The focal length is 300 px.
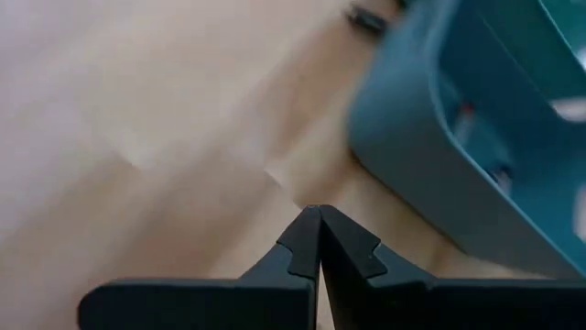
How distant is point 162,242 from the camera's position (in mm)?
142

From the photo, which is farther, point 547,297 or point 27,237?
point 27,237

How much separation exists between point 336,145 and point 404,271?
144 millimetres

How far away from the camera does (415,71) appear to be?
13.7cm

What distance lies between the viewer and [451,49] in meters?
0.231

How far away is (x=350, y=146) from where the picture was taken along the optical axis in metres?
0.202

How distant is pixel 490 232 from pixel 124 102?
0.216 meters

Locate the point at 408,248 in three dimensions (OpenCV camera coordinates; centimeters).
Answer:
(8.2, 5.9, 21.3)

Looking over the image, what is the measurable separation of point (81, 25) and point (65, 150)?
0.061 m

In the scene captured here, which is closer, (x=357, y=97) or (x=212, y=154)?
(x=212, y=154)

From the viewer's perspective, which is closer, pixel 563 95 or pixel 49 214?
pixel 49 214

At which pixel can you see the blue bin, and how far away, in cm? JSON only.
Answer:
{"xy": [458, 157], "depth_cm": 13.7}

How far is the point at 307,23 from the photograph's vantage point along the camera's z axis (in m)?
0.204

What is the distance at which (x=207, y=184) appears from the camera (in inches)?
6.14

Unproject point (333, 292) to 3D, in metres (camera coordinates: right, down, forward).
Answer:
(0.011, 0.035, 0.084)

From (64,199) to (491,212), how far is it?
0.209 meters

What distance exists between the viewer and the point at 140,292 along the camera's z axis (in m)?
0.035

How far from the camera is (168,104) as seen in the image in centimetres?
15.3
